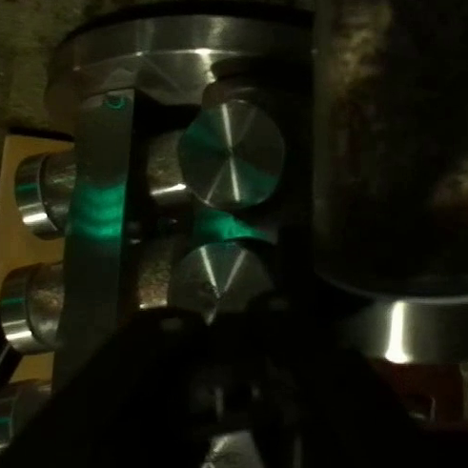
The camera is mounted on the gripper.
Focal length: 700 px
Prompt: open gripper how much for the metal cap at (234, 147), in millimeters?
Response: 44 mm.

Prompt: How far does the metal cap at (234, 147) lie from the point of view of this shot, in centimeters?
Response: 27.7 cm.

